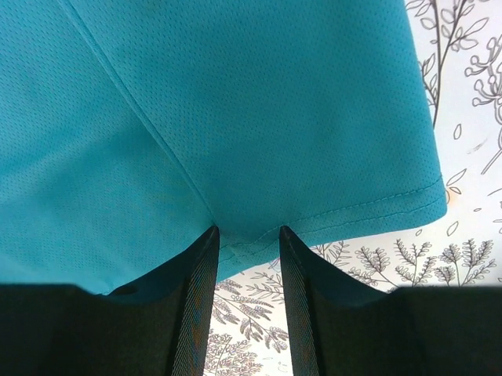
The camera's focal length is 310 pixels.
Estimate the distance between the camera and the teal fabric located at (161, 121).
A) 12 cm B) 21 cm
A) 12 cm
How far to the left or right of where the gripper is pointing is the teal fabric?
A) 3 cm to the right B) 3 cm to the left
B) 3 cm to the left
